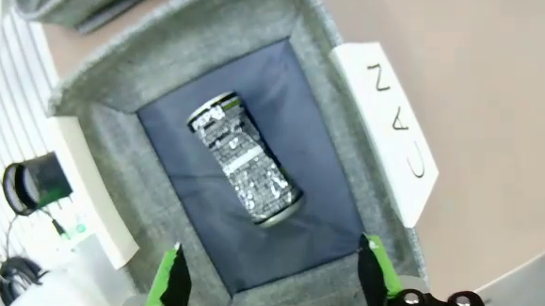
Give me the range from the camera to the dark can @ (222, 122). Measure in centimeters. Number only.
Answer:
27.4
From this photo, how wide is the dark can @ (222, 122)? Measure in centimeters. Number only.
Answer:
4.1
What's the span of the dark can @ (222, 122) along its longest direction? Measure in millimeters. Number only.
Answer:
115
